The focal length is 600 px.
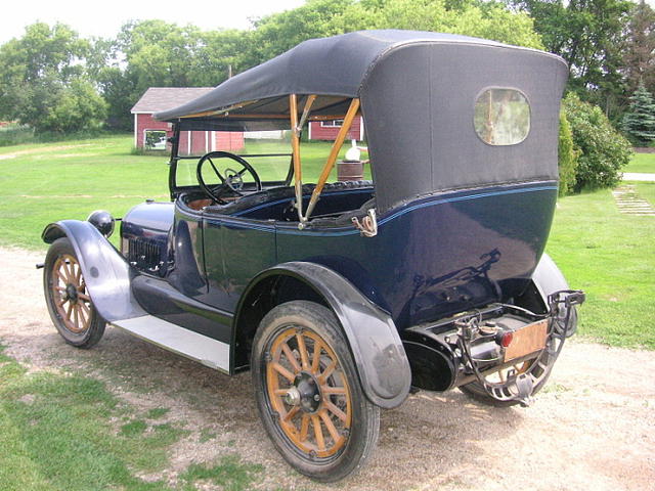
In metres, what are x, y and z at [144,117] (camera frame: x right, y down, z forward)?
(-10.54, -7.41, 34.84)

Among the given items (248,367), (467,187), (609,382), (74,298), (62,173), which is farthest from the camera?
(62,173)

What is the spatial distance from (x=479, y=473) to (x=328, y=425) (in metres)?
0.82

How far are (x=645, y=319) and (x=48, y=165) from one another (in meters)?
26.8

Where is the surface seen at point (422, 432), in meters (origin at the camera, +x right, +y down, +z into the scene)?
(0.55, 1.09, 3.51)

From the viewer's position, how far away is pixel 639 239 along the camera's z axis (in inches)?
354

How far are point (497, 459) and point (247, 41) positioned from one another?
61684 millimetres

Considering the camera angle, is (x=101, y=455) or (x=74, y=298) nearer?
(x=101, y=455)

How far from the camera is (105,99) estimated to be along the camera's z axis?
6153cm

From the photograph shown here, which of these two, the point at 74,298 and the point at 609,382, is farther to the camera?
the point at 74,298

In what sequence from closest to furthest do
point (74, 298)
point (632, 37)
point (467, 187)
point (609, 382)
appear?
point (467, 187)
point (609, 382)
point (74, 298)
point (632, 37)

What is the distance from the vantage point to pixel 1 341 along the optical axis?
5.00 meters

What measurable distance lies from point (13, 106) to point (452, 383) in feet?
197

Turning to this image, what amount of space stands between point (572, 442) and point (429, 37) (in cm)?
232

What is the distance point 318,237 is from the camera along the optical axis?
306 cm

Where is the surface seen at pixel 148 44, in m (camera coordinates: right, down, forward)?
(-20.28, -22.84, 68.56)

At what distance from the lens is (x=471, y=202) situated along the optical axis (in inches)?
113

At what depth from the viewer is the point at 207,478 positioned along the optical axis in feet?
9.90

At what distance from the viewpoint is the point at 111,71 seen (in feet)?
204

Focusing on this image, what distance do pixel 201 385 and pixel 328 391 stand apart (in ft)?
5.05

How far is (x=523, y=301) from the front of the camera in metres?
3.76

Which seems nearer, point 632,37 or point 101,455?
point 101,455

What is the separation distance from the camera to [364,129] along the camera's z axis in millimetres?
2764
